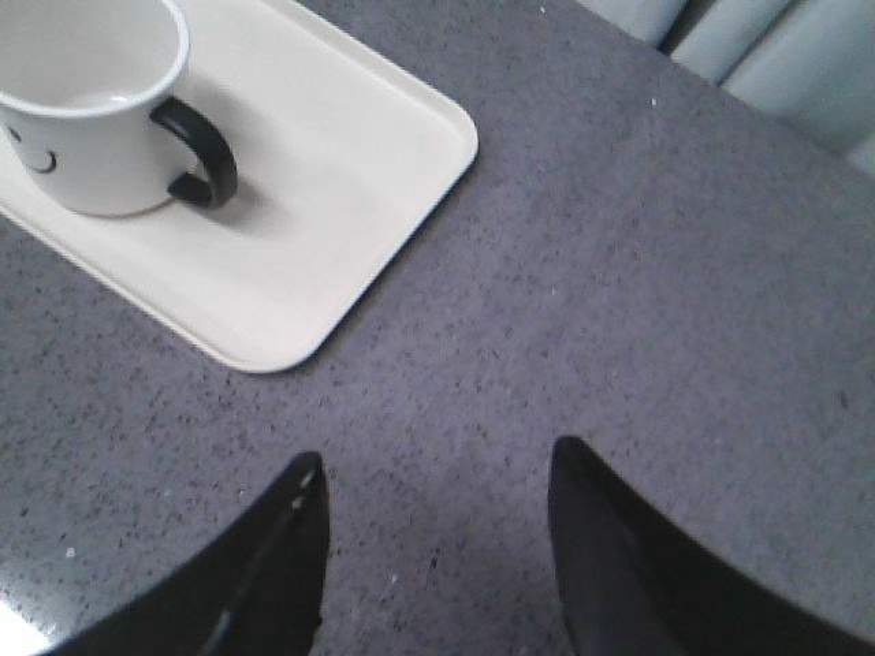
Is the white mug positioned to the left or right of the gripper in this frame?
left
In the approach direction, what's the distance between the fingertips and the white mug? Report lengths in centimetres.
around 19.4 cm
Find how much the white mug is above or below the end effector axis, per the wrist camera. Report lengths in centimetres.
up by 4.6 cm
